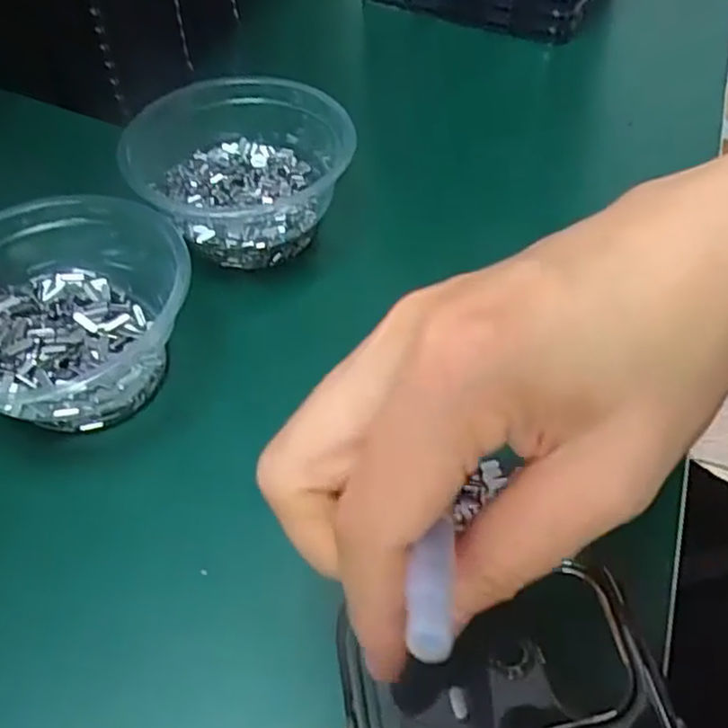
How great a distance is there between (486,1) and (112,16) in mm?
256

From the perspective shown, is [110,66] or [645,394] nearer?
[645,394]

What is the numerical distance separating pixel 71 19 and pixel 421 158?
350 mm

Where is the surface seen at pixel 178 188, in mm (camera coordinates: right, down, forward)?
(-96, -91, 371)

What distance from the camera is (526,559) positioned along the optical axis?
0.529 ft

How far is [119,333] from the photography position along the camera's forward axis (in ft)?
1.058

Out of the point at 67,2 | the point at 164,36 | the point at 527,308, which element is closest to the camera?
the point at 527,308

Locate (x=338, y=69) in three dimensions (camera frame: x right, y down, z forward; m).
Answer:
(-0.021, -0.245, 0.593)

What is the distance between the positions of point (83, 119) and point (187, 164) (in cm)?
12.4

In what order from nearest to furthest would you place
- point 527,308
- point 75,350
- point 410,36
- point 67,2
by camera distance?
point 527,308
point 75,350
point 67,2
point 410,36

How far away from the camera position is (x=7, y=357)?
0.301 metres

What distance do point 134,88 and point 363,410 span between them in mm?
359

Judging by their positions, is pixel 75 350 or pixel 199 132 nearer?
pixel 75 350

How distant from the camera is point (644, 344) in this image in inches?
5.83

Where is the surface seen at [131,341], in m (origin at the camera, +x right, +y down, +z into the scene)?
(-0.105, -0.010, 0.322)

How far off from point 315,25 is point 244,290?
374 millimetres

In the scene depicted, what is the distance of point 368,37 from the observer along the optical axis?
1.851 feet

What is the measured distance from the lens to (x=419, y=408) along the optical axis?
0.467 ft

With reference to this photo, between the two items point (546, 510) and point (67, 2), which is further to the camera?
point (67, 2)

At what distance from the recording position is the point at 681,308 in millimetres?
153

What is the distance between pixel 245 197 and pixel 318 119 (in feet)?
0.188

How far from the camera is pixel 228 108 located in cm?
38.3

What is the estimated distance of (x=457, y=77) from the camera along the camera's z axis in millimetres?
574
